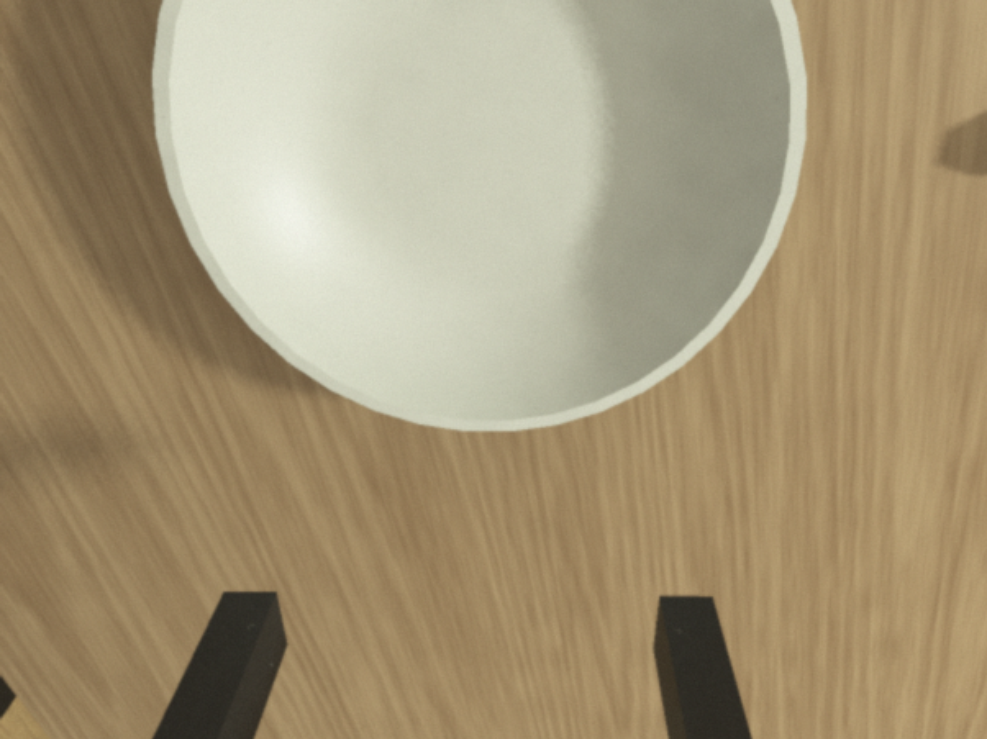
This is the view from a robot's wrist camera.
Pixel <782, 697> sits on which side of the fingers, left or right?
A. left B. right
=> B
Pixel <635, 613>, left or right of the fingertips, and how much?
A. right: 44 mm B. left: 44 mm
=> A
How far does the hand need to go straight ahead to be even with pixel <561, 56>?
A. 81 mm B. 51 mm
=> A
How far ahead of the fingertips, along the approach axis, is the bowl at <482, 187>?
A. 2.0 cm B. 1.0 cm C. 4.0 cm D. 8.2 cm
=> D
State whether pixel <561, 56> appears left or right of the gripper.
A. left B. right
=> B
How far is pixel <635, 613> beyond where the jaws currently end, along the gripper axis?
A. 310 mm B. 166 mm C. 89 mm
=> C
